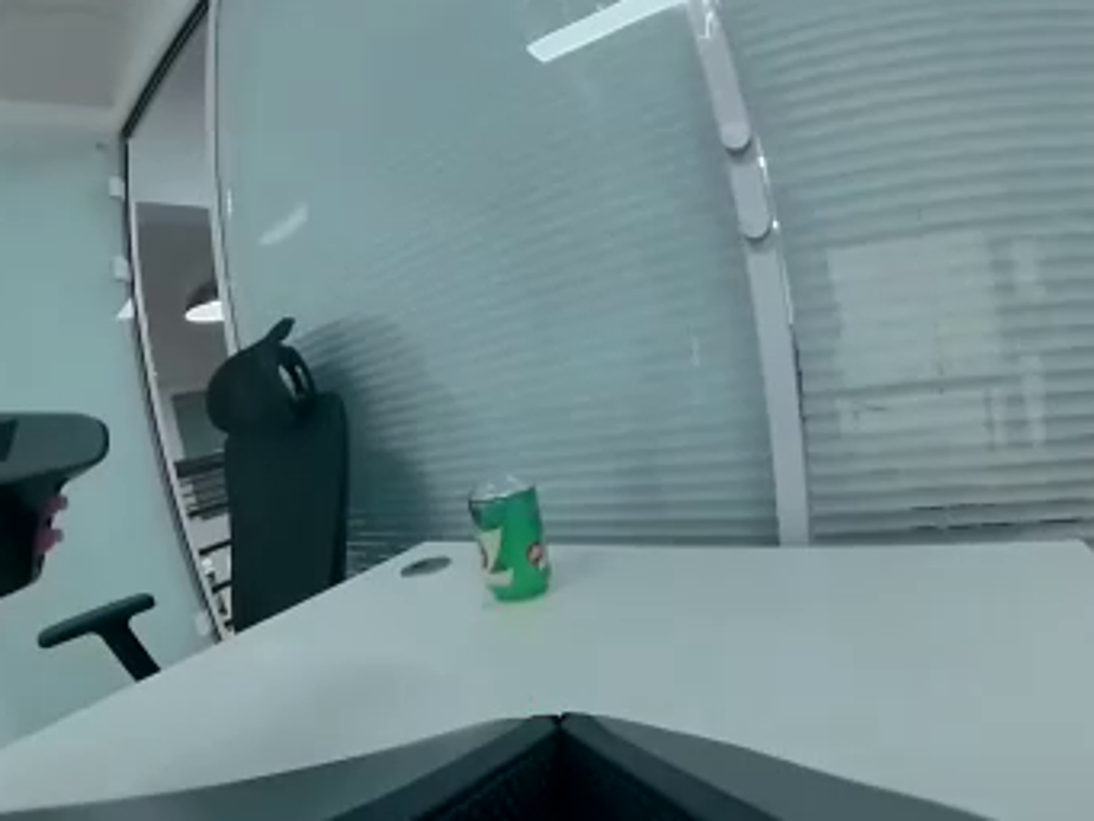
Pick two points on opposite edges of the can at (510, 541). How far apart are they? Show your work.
Real size ≈ 10.8 cm
Endpoints: (500, 486), (520, 596)
Apparent size = √((520 - 500)² + (596 - 486)²) = 112 px
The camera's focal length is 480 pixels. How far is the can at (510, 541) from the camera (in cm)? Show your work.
Distance = focal length × real size / apparent size = 480 × 10.8 / 112 = 46.3 cm
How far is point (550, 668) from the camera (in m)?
0.34
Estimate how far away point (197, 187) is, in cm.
151.0
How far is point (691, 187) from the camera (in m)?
0.48
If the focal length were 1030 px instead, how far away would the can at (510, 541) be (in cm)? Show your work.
Distance = focal length × real size / apparent size = 1030 × 10.8 / 112 = 99.3 cm
